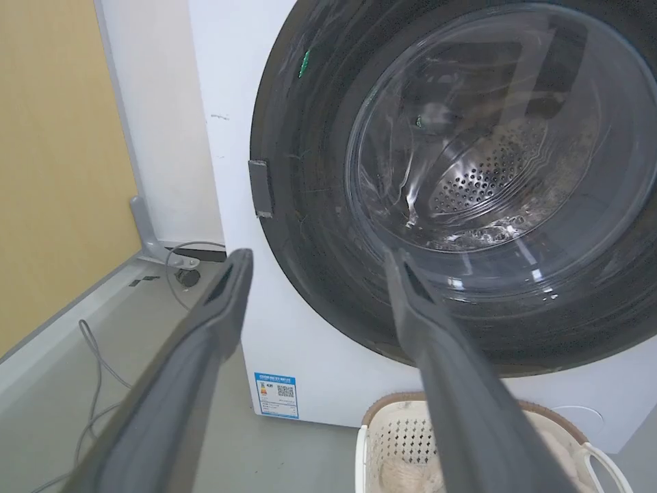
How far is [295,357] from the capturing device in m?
0.518

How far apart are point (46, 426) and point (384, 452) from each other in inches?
25.53

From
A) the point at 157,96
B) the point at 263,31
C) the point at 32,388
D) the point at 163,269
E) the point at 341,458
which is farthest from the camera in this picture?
the point at 163,269

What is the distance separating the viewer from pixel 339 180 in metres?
0.384

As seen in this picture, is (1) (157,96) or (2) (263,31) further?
(1) (157,96)

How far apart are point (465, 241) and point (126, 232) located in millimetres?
965

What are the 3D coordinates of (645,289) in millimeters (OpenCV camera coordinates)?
(332, 46, 342)

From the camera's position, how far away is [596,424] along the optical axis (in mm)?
498

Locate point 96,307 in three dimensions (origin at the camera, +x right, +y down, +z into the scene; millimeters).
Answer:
(-659, 174, 936)

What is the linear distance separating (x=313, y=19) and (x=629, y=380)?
1.948ft

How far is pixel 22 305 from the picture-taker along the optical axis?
0.716 meters

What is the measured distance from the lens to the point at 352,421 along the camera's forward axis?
577 mm

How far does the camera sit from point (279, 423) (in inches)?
24.89

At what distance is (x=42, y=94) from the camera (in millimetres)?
696

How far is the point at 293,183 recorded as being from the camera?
0.361 m

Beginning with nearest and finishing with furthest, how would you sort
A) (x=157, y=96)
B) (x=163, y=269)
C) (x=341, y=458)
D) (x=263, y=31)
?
(x=263, y=31)
(x=341, y=458)
(x=157, y=96)
(x=163, y=269)

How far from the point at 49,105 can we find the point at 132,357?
607 millimetres

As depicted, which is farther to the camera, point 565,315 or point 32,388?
point 32,388

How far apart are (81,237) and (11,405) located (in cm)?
39.9

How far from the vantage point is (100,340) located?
841 millimetres

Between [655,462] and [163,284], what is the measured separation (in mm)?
1213

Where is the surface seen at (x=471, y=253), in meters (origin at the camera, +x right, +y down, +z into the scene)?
(0.184, 0.009, 0.435)
